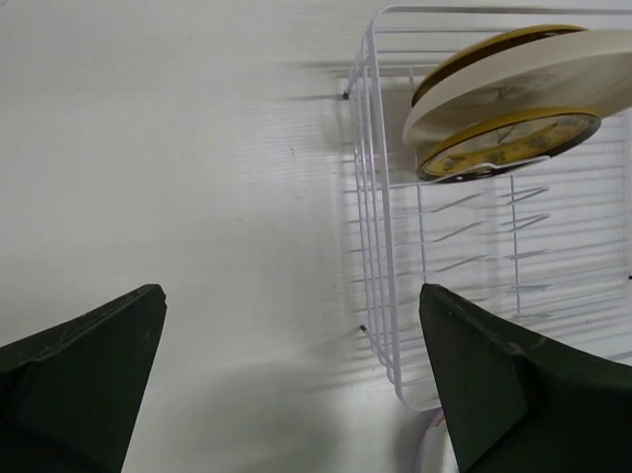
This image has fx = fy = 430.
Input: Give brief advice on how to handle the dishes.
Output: Grip gently by the rim; they may break.
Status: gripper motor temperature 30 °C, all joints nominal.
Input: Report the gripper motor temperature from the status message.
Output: The gripper motor temperature is 30 °C.
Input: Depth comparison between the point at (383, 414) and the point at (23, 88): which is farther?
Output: the point at (383, 414)
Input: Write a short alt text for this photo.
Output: A white wire rack holding a few dishes stands on a pale surface, with two dark gripper fingers in the foreground.
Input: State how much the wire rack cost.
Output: The photo doesn't show what the rack cost, so I can't tell.
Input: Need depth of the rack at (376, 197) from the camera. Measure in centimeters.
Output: About 41.9 cm.
